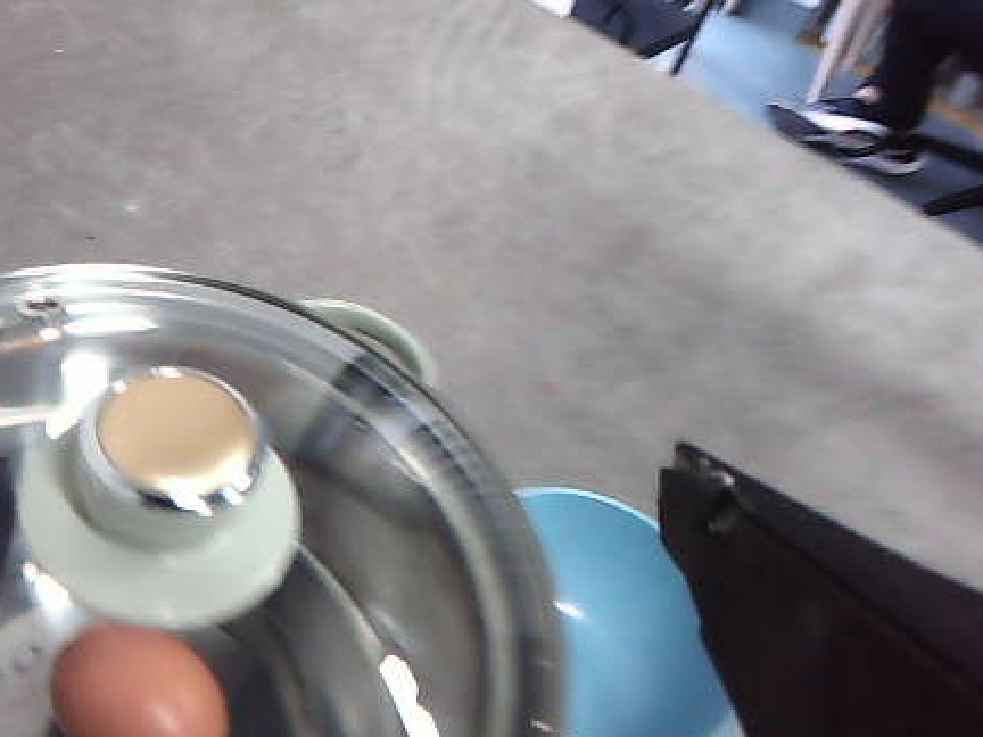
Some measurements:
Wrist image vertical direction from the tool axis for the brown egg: down
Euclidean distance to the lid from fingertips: 24 centimeters
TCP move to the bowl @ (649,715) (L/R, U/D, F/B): 3 centimeters to the right, then 0 centimeters down, then 3 centimeters back
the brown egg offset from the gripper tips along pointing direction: 14 centimeters
